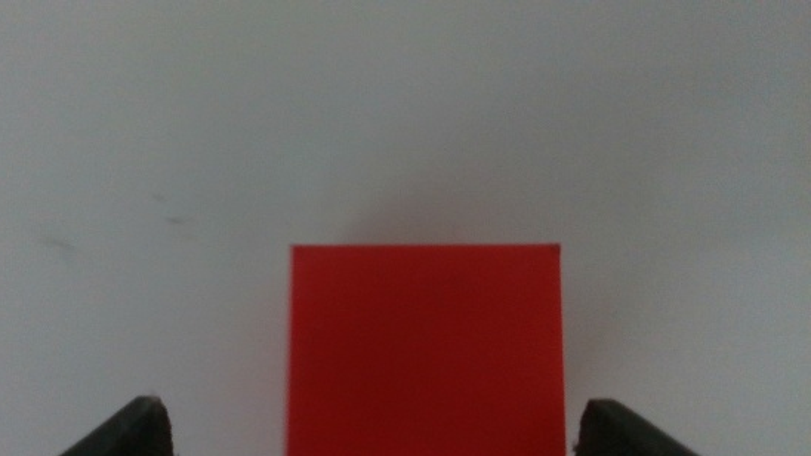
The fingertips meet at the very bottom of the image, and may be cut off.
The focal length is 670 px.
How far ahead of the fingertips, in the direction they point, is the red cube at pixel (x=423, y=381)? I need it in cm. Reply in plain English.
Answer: The gripper's remaining advance to be level with the red cube at pixel (x=423, y=381) is 0.6 centimeters.
